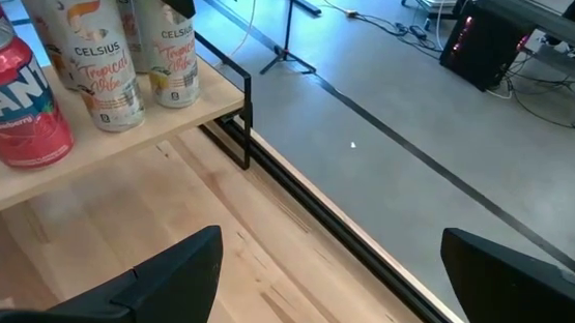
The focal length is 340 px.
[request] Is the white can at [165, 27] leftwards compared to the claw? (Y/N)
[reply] Y.
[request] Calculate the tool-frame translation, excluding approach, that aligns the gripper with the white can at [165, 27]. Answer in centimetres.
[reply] left 16.3, then up 8.5
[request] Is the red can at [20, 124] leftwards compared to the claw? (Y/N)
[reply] Y.
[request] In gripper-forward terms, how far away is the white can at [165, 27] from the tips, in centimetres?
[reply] 28.8
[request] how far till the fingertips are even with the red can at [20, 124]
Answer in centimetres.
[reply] 18.5
